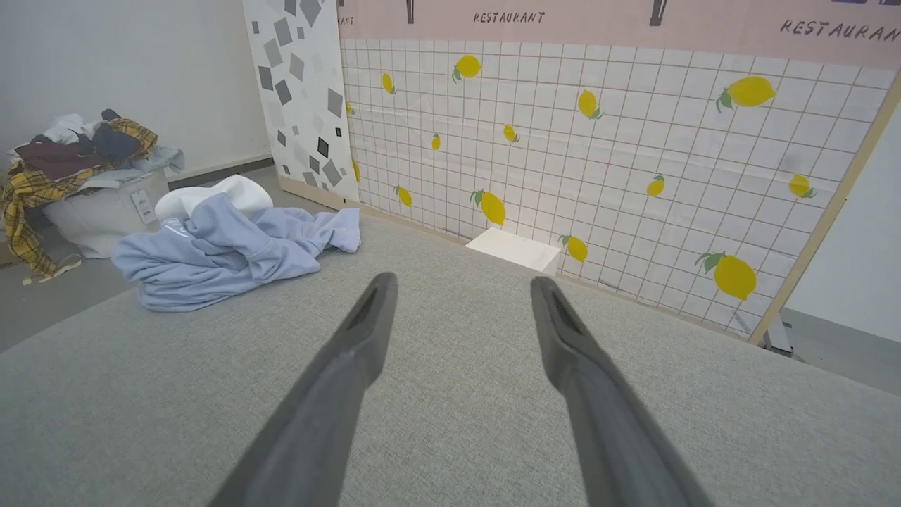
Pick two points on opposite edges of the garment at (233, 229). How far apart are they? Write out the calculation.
True span ≈ 10.5 cm
Opposite edges: (222, 193), (252, 288)
Span in pixels = √((252 - 222)² + (288 - 193)²) = 100 px
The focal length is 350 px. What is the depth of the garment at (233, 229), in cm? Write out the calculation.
Depth = focal length · true span / span in pixels = 350 · 10.5 / 100 = 36.8 cm
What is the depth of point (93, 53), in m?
1.277
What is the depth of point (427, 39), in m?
0.914
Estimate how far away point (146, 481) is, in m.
0.213
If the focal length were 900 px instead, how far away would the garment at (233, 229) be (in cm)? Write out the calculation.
Depth = focal length · true span / span in pixels = 900 · 10.5 / 100 = 94.5 cm
